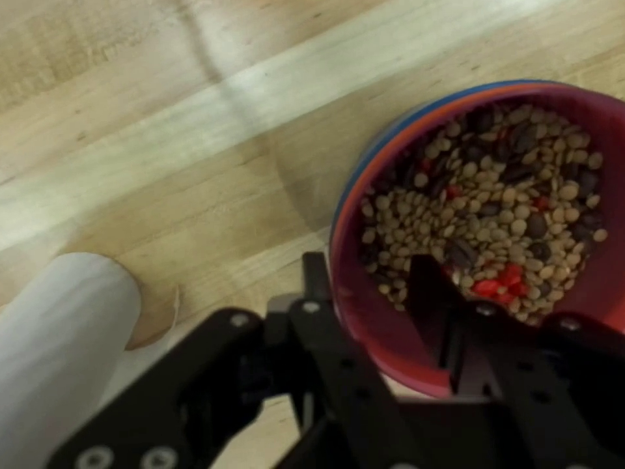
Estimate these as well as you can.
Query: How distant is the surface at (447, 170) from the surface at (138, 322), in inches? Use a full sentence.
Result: The Euclidean distance from the surface at (138, 322) to the surface at (447, 170) measures 6.7 in.
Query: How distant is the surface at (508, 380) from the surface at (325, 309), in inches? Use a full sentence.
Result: The Euclidean distance from the surface at (325, 309) to the surface at (508, 380) measures 1.9 in.
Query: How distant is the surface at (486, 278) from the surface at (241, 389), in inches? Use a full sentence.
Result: The Euclidean distance from the surface at (241, 389) to the surface at (486, 278) measures 5.2 in.
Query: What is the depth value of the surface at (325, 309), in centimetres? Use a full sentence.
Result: The z-distance from the camera to the surface at (325, 309) is 12.6 cm.
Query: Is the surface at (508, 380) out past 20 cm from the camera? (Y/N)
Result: N
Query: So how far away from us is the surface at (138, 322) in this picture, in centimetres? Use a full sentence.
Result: Measured from the camera, the surface at (138, 322) is 24.5 cm away.
